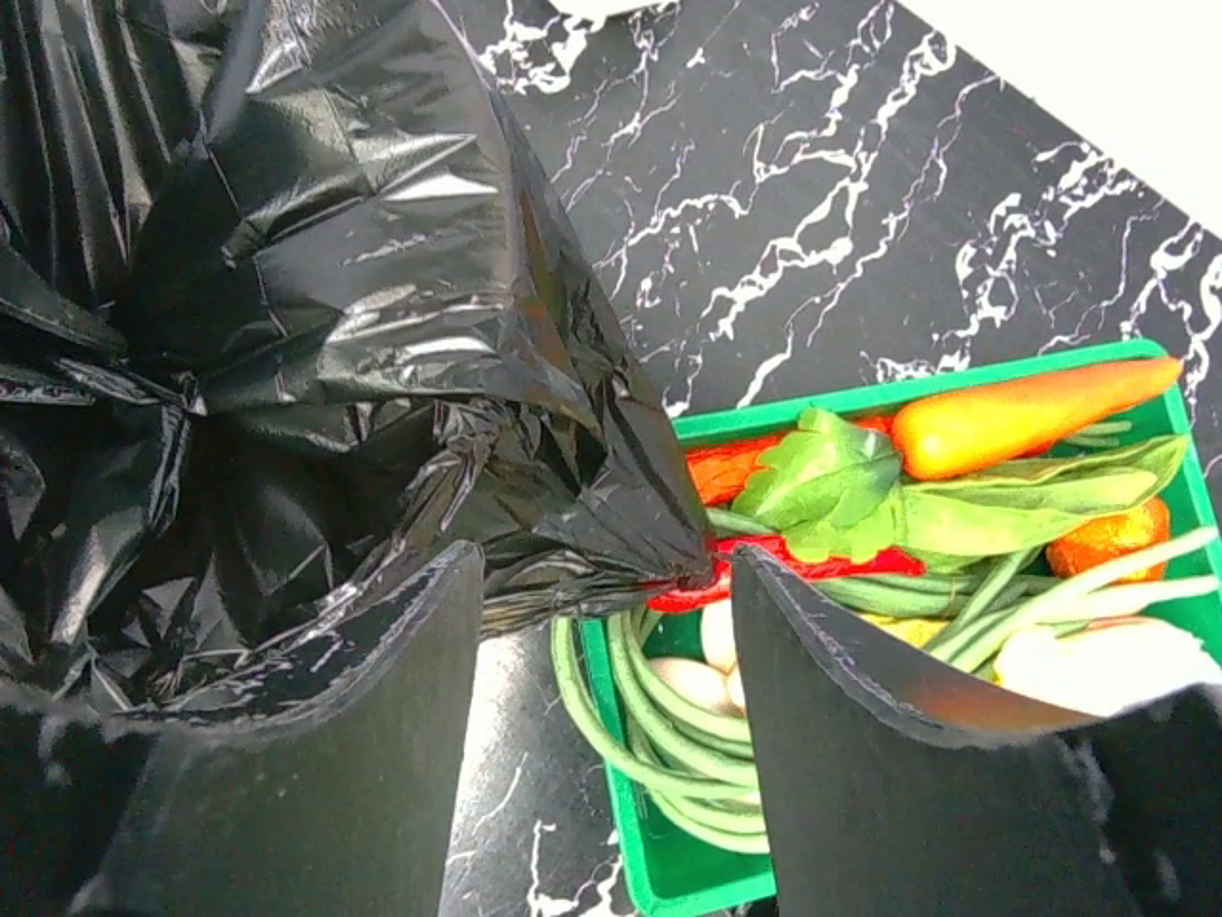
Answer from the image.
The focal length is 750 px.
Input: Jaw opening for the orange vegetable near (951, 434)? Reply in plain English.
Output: 4 centimetres wide.
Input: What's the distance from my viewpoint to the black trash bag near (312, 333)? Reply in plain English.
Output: It's about 18 centimetres away.
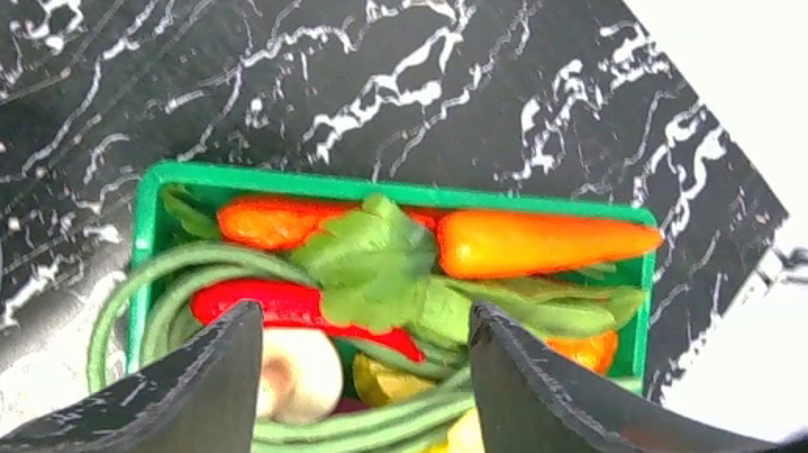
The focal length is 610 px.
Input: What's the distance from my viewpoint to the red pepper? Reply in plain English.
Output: It's about 38 centimetres away.
